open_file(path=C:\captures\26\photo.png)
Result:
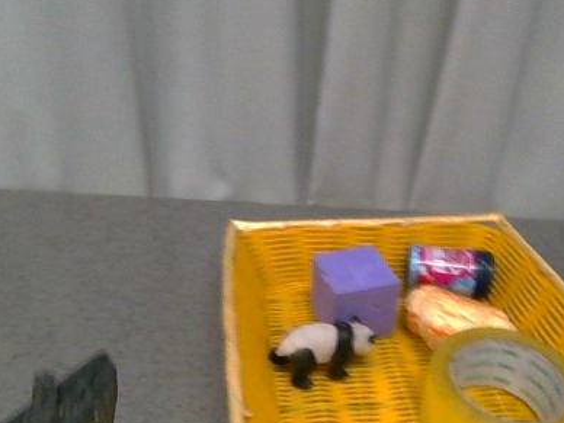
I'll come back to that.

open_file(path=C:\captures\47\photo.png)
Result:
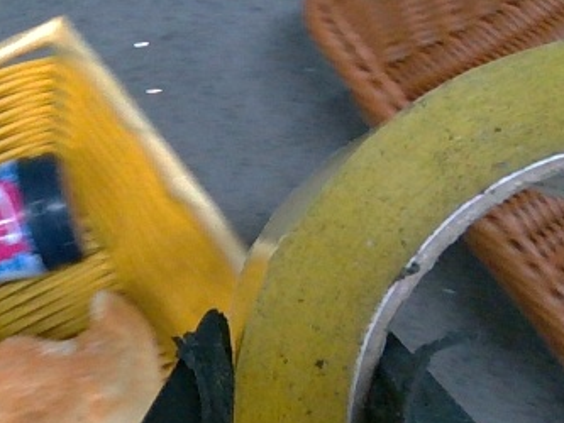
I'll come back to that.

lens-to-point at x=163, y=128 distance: 33 cm
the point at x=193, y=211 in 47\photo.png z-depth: 24 cm
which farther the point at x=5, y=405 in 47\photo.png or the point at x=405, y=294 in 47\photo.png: the point at x=5, y=405 in 47\photo.png
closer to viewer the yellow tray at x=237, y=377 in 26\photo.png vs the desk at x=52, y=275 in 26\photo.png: the yellow tray
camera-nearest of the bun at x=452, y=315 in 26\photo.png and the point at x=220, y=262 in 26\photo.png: the bun at x=452, y=315 in 26\photo.png
